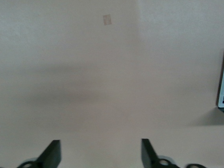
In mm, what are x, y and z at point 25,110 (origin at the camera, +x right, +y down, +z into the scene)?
(-327, 101, 568)

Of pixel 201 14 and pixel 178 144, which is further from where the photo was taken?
pixel 178 144

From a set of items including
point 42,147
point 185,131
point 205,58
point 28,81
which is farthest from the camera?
point 42,147

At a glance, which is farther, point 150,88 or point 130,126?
point 130,126

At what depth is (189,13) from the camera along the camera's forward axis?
46.1 cm

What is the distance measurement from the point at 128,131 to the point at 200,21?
446mm

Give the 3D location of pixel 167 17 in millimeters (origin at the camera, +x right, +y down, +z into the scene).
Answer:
(168, -203, 466)

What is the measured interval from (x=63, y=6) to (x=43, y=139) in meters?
0.495

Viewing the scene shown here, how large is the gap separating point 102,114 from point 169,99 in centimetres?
24.7

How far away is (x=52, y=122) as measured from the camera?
0.580 m

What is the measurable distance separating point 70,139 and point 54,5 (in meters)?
0.479

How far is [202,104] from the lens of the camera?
1.786ft

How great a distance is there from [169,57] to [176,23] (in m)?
0.104

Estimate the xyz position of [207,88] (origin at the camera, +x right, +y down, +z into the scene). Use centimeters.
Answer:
(33.1, 1.7, 52.8)

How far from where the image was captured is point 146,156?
0.127 meters

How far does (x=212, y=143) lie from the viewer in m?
0.590

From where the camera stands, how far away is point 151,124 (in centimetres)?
57.2

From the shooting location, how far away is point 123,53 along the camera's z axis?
0.500 metres

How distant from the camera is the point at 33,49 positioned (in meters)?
0.502

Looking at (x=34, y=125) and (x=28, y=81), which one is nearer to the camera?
(x=28, y=81)

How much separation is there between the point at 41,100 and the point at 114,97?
0.267m

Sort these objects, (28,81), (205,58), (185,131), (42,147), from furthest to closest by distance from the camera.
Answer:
1. (42,147)
2. (185,131)
3. (28,81)
4. (205,58)

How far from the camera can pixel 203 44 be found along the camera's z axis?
486 millimetres
